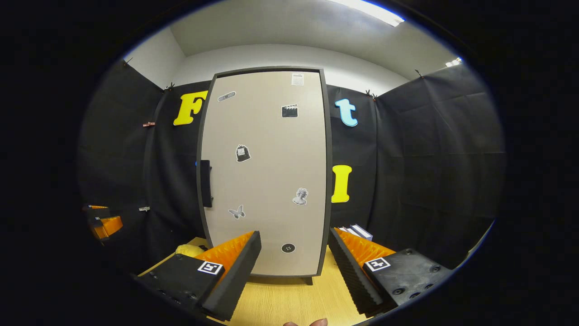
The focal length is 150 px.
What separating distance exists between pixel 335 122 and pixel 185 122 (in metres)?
1.16

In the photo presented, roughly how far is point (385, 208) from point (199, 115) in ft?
5.40

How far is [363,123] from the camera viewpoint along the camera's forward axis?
122.6cm

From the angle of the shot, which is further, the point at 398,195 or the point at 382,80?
the point at 382,80

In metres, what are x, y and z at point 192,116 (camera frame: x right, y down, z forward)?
(-0.617, -0.360, 0.712)

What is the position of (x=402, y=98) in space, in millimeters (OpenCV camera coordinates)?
(970, -667, 837)

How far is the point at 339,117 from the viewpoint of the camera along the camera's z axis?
3.837 feet

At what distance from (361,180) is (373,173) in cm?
16.1

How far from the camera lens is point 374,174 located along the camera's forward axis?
4.008ft

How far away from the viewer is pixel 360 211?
1193 millimetres

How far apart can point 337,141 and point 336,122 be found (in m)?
0.20

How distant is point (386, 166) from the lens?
1104 millimetres

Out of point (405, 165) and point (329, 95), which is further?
point (329, 95)

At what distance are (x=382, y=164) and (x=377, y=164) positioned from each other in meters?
0.05

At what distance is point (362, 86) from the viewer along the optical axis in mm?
1299

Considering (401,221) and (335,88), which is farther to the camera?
(335,88)

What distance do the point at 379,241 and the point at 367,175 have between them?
736 millimetres

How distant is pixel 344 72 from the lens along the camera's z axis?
1270mm

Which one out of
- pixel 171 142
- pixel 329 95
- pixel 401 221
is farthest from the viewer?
pixel 329 95

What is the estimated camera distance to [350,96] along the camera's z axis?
48.72 inches

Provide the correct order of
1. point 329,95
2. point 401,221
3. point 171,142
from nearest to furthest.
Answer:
point 171,142, point 401,221, point 329,95

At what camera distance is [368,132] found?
1226 mm

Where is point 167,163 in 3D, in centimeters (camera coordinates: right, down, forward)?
(-73.9, -2.3, 64.2)
